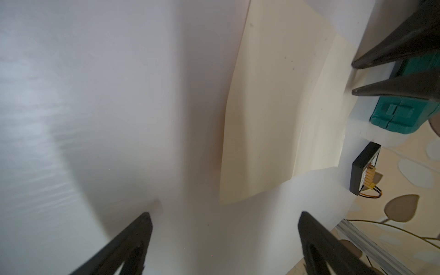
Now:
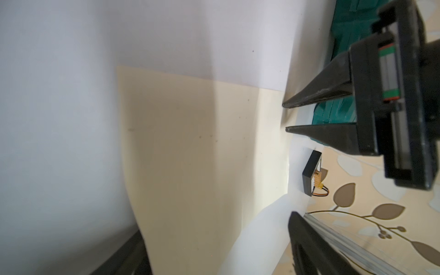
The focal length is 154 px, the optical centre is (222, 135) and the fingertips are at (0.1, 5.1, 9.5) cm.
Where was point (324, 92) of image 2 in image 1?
[413, 36]
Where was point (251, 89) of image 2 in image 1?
[330, 29]
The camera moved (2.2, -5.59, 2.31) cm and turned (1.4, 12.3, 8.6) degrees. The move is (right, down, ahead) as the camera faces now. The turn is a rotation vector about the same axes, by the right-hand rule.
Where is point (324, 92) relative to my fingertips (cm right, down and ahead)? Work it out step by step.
Same point in image 1: (413, 36)
Lens distortion: small
With the camera's turn undone = (413, 36) rotated by (-1.4, -12.3, -8.6) degrees = (332, 39)
Parallax in y = 39 - 92 = -53 px
Pixels from centre = 39 - 135 = -96 px
Depth = (focal length * move down - pixels from centre * move ahead) / parallax = (154 * (-5.59) - (-96) * 2.31) / (-53) = (-860.86 - (-221.76)) / (-53) = -639.1 / (-53) = 12.1 cm
Right of the camera: about 8.0 cm
Down from the camera: about -3.2 cm
Offset = (right, down, depth) - fingertips = (8.0, -3.2, 12.1) - (0.1, 5.1, 9.5) = (7.9, -8.3, 2.6) cm
Between the fingers? no
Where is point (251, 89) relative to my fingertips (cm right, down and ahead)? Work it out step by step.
Same point in image 1: (330, 29)
Lens distortion: small
With the camera's turn undone = (330, 29) rotated by (-1.4, -12.3, -8.6) degrees = (271, 34)
Parallax in y = 34 - 89 = -55 px
Pixels from centre = 34 - 135 = -101 px
Depth = (focal length * move down - pixels from centre * move ahead) / parallax = (154 * (-5.59) - (-101) * 2.31) / (-55) = (-860.86 - (-233.31)) / (-55) = -627.55 / (-55) = 11.4 cm
Right of the camera: about 2.2 cm
Down from the camera: about -3.1 cm
Offset = (right, down, depth) - fingertips = (2.2, -3.1, 11.4) - (0.1, 5.1, 9.5) = (2.1, -8.2, 1.9) cm
Between the fingers? no
